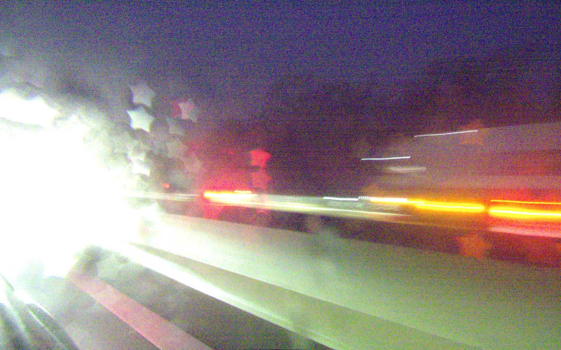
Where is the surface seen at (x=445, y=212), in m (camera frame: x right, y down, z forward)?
(7.58, 1.68, 13.08)

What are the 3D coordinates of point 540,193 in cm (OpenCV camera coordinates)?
(991, 72, 1094)

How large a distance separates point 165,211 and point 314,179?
130 feet

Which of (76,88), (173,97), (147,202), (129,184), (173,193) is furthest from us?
(129,184)

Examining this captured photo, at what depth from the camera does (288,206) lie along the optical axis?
23.0 m

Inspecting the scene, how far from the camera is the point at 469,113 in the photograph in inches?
1102

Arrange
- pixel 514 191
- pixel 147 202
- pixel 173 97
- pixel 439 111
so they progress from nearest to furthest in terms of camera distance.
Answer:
1. pixel 173 97
2. pixel 147 202
3. pixel 514 191
4. pixel 439 111

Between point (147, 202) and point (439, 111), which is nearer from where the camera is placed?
point (147, 202)

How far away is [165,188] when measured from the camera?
64.0 metres

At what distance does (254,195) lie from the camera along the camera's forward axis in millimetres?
16737

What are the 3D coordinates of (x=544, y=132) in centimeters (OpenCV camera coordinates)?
(1006, -152, 1094)

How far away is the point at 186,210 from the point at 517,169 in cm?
1244

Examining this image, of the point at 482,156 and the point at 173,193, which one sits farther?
the point at 173,193

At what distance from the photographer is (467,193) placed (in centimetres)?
1249

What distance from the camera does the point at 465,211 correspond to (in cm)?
1248

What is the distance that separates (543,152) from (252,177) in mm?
42899

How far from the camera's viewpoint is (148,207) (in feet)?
32.8

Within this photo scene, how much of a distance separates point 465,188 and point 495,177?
46.0 inches

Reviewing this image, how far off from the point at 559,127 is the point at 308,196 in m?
28.4

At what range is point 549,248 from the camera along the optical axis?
327 cm

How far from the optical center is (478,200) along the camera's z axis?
12.3 m

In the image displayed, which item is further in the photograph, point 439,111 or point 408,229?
point 439,111

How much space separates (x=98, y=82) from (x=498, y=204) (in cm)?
1435
